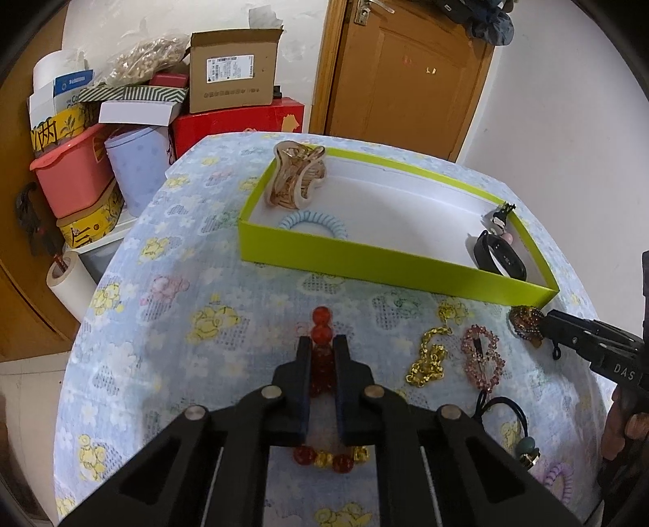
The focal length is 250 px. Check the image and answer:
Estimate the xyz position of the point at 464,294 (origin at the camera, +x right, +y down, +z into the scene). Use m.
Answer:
(0.108, 0.012, 0.165)

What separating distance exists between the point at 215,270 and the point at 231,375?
0.073 m

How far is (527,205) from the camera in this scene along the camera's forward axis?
90.8cm

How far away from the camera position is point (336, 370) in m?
0.092

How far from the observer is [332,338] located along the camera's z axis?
0.370 feet

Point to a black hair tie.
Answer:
[503,413]

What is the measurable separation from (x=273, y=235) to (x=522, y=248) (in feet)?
0.862

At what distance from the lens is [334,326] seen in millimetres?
141

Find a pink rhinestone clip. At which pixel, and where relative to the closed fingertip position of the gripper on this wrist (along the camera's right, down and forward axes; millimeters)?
(482, 358), offset (108, 19, 4)

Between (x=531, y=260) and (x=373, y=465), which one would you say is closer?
(x=373, y=465)

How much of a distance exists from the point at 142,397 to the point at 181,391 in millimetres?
25

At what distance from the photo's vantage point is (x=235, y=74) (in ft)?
1.569

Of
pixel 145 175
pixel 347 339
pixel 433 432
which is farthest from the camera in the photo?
pixel 145 175

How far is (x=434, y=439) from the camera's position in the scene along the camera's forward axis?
2.38 inches

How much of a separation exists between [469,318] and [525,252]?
13.8cm

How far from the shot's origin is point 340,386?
83mm

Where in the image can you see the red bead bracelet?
[322,324]

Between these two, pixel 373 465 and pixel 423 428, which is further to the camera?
pixel 373 465

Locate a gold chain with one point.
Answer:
[429,360]

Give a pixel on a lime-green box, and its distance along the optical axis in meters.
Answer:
(389, 273), 0.157 meters

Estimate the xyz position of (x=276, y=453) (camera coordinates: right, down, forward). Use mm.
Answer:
(-20, 80, 92)

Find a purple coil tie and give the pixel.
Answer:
(558, 482)

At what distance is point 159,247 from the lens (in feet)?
0.533
